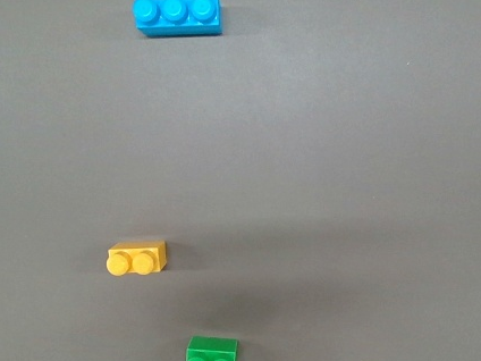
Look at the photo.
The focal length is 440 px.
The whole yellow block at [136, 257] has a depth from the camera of 21 inches.
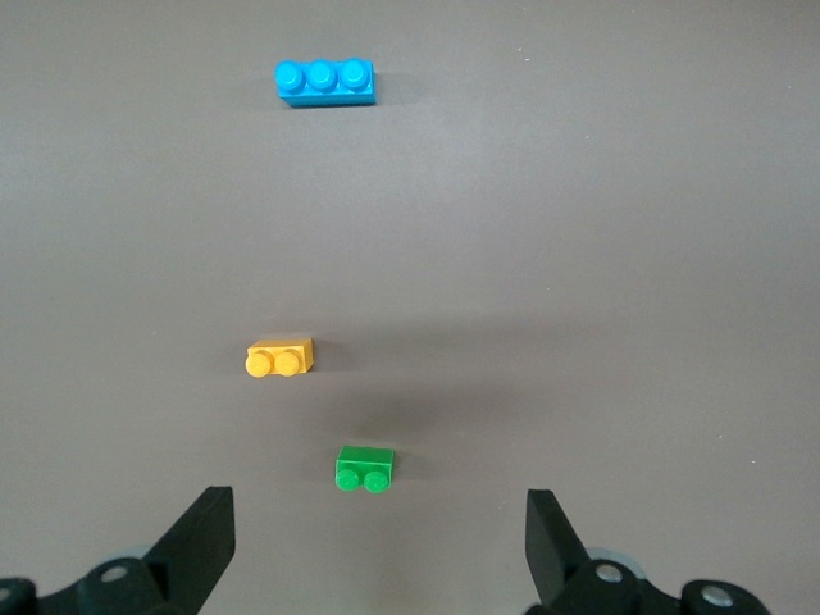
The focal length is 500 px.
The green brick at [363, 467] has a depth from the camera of 22 inches.
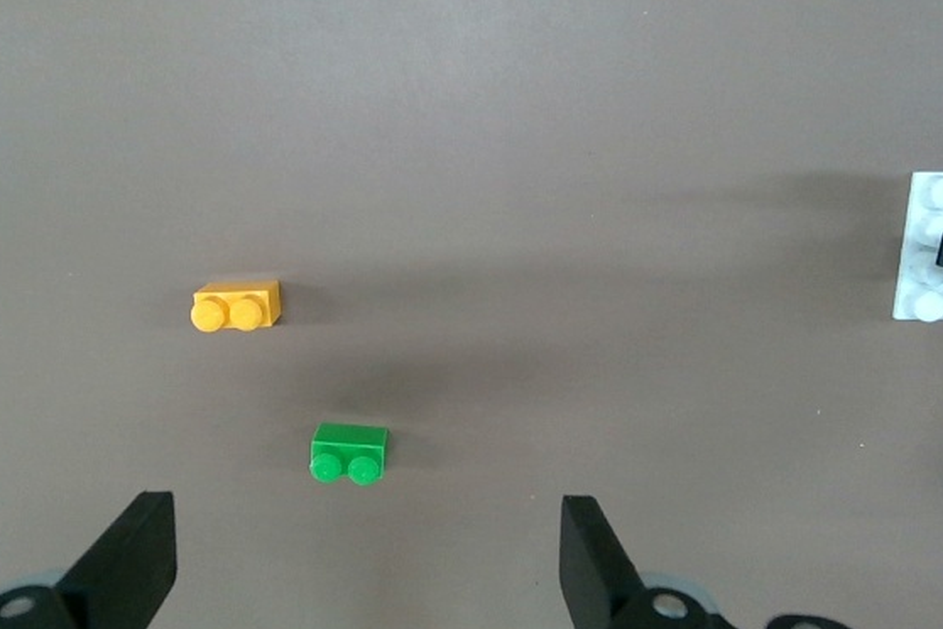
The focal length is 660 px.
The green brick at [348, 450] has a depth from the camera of 22 inches.
